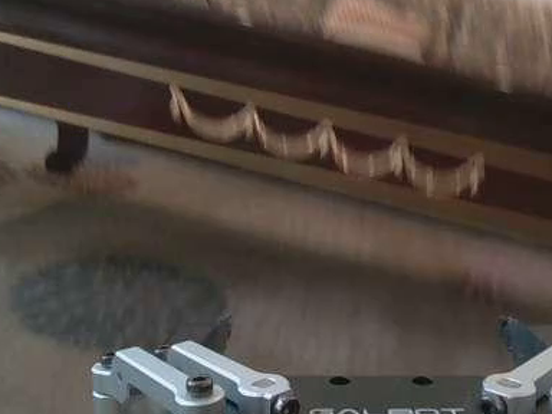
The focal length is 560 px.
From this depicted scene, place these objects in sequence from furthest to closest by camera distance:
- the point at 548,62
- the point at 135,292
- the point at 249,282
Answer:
the point at 548,62 → the point at 249,282 → the point at 135,292

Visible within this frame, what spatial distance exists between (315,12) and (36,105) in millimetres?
1864

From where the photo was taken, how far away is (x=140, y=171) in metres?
1.834

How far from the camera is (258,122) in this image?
81.5cm

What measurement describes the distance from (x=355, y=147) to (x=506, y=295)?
2.753 feet

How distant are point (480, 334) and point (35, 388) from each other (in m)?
0.840

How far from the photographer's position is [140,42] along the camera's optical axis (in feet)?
2.658

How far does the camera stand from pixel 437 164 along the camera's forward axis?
783mm

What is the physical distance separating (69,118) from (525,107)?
0.651 m

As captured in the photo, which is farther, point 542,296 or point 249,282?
point 542,296

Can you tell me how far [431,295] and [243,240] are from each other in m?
0.480

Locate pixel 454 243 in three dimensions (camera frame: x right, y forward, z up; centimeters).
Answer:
(58.0, 178.1, -12.0)

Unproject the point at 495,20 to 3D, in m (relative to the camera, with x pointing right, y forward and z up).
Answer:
(0.965, 2.378, 0.823)

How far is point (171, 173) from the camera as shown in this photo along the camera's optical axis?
1911 mm

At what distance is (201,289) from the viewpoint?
3.676ft

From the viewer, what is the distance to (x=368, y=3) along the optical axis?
2.446 metres

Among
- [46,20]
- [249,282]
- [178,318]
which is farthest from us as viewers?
[249,282]

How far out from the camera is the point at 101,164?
6.027ft

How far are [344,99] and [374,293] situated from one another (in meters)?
0.603

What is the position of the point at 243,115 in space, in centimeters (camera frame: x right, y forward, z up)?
(-4.5, 81.5, 13.1)

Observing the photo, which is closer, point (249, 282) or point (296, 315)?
point (296, 315)

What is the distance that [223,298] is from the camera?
1.102 metres

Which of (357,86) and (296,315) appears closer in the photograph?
(357,86)
